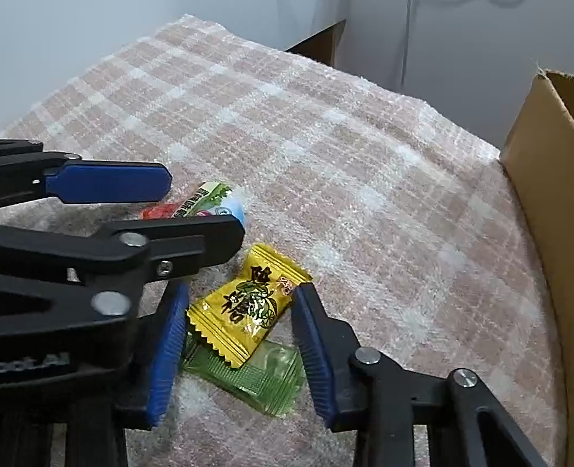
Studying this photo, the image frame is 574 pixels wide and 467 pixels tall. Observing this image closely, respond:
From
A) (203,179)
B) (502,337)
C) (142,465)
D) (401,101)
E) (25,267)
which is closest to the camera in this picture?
(25,267)

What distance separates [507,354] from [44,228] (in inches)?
9.08

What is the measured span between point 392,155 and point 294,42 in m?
0.417

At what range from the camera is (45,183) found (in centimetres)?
10.8

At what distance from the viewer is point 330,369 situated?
0.079m

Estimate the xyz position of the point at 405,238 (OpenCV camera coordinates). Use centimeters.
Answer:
(5.4, 0.3, 14.7)

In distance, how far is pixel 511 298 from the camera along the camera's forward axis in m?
0.130

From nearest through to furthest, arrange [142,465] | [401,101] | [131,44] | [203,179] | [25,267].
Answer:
1. [25,267]
2. [142,465]
3. [203,179]
4. [401,101]
5. [131,44]

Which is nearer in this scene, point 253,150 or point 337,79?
point 253,150

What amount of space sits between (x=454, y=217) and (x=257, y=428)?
128 mm

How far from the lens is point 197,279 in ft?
0.444

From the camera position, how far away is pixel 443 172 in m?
0.168

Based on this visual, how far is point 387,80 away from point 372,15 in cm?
13.7

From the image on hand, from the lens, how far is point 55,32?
201 millimetres

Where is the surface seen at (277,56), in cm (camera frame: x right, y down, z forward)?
(-0.3, -12.9, 22.5)

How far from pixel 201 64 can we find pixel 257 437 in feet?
0.783

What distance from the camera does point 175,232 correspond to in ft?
0.334

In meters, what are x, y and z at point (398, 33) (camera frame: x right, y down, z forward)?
(0.223, -0.361, 0.528)

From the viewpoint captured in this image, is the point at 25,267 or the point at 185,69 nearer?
the point at 25,267

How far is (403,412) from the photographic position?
0.208 feet

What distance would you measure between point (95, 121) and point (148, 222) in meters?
0.148

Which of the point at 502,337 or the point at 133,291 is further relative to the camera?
the point at 502,337

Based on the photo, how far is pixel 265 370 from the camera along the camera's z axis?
11.4cm
